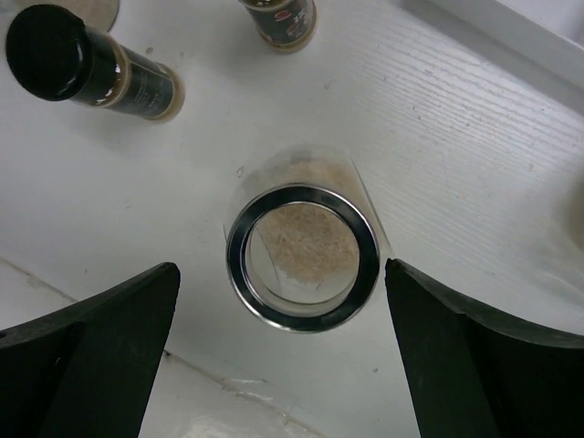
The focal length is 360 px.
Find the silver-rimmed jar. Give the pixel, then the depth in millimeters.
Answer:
(303, 245), 251 millimeters

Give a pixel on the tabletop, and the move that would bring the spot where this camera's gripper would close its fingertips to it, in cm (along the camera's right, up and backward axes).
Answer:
(474, 182), offset (12.8, 4.5, -9.4)

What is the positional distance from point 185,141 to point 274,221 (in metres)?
0.088

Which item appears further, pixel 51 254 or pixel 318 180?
pixel 51 254

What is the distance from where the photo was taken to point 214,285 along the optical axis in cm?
27.8

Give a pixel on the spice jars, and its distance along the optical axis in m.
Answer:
(119, 81), 0.188 m

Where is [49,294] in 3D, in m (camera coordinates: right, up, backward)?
(-0.203, -0.060, -0.296)

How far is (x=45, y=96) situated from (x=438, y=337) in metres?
0.189

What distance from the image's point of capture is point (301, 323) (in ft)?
0.530

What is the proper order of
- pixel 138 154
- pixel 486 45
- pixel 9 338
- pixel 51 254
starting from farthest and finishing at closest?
1. pixel 51 254
2. pixel 138 154
3. pixel 486 45
4. pixel 9 338

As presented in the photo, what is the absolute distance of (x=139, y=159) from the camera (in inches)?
10.63

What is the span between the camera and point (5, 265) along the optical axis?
0.976ft

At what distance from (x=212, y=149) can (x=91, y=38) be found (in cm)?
10.9

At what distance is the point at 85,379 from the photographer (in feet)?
0.275

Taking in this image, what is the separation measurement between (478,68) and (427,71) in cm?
3.2

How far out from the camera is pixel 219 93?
25.5cm

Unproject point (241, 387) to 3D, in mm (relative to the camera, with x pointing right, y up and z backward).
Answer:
(-42, -133, -288)

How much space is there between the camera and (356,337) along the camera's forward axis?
270mm

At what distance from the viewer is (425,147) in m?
0.244

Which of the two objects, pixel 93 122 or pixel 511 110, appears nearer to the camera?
pixel 511 110
